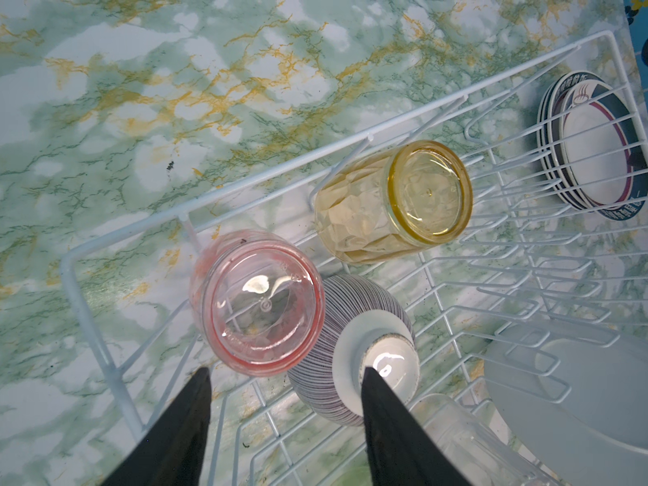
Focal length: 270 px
- If an object at the centre and the pale flat dish @ <573, 400> were listed from right to left, would the pale flat dish @ <573, 400> be listed after or before the centre object?
- Before
- Moving from the pink tumbler @ <258, 303> to the yellow tumbler @ <422, 197>, does the horizontal pixel coordinate increase?
- Yes
- In a copy of this image mirrored top-to-bottom, is the yellow tumbler @ <422, 197> to the right or left of the pink tumbler @ <258, 303>?
- Right
